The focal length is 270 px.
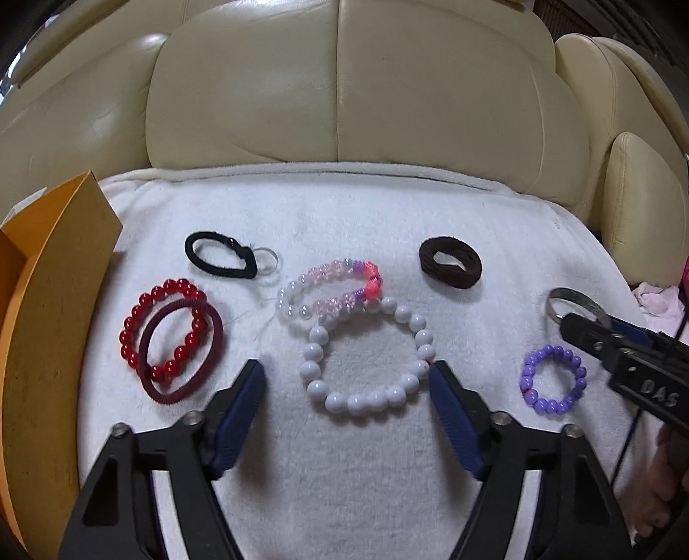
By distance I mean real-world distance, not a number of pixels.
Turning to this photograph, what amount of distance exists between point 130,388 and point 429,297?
181 mm

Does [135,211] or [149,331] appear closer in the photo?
[149,331]

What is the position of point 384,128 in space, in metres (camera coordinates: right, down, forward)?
(0.039, -0.150, 0.238)

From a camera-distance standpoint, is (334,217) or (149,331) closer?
(149,331)

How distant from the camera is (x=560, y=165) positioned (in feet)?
0.921

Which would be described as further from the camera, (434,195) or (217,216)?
(434,195)

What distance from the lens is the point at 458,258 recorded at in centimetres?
18.2

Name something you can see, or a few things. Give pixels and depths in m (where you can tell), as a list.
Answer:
- pink bracelet (331, 290)
- white bead bracelet (366, 357)
- white towel (388, 211): 0.213 m

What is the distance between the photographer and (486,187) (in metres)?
0.273

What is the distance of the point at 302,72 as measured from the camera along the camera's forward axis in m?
0.208

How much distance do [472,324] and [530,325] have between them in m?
0.052

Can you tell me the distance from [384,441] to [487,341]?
0.282ft

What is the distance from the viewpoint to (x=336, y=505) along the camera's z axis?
0.084 m

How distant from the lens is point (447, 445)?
10.4cm

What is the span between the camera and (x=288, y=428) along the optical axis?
0.104m

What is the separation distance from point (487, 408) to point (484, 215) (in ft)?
0.676

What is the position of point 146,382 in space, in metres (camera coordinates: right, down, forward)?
(-0.095, 0.047, 0.097)

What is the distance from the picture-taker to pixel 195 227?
18.4 centimetres
